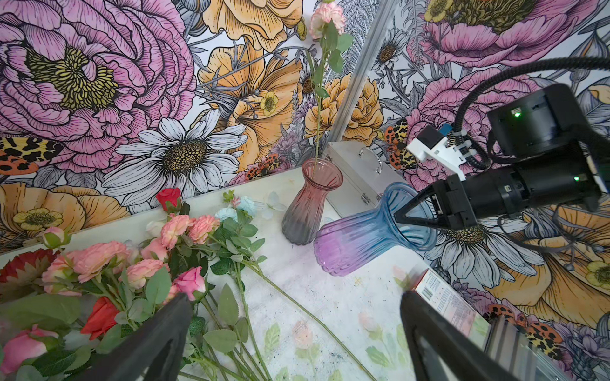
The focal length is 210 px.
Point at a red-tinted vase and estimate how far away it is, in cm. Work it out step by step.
Pixel: (299, 220)
Edge pixels: (297, 244), (327, 160)
Size in pixels = √((327 - 297)² + (244 - 160)²) = 89 px
Real size ≈ 22.5 cm
Distance = focal length × real size / size in pixels = 210 × 22.5 / 89 = 53.1 cm
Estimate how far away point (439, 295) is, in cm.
54.6
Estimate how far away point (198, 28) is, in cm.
40.0
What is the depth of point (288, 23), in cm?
50.0
